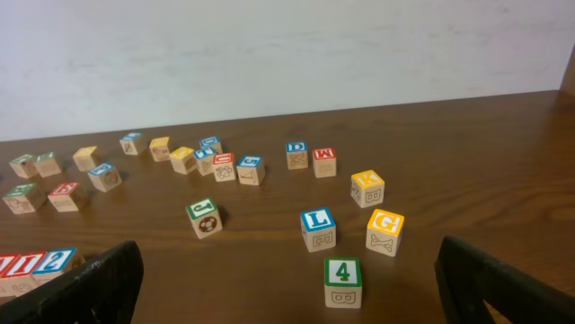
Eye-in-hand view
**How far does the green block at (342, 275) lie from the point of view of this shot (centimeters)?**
Approx. 24.4 cm

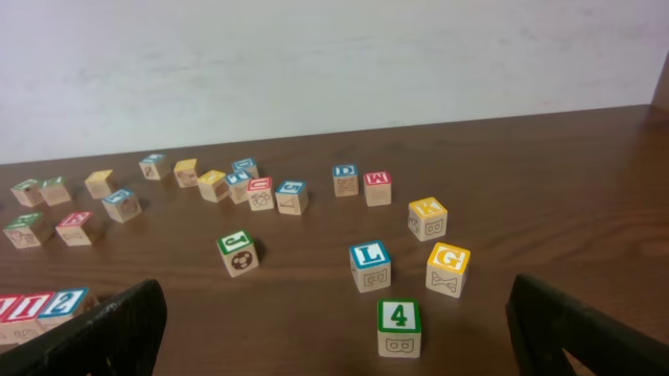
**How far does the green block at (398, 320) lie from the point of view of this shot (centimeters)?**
Approx. 24.4 cm

